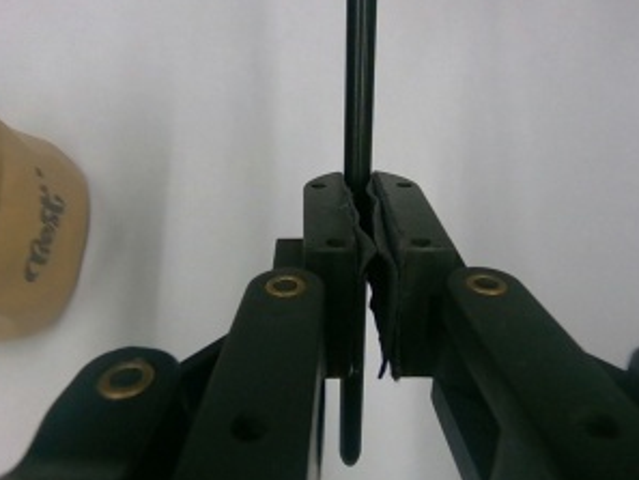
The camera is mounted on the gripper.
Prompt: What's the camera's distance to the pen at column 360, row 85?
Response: 10.0 centimeters

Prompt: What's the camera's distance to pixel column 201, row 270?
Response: 19.6 centimeters

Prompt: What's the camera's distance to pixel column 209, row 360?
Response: 7.2 centimeters

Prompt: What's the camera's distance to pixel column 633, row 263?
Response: 18.4 centimeters

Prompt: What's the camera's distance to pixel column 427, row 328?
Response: 8.6 centimeters

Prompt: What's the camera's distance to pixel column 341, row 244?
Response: 8.7 centimeters

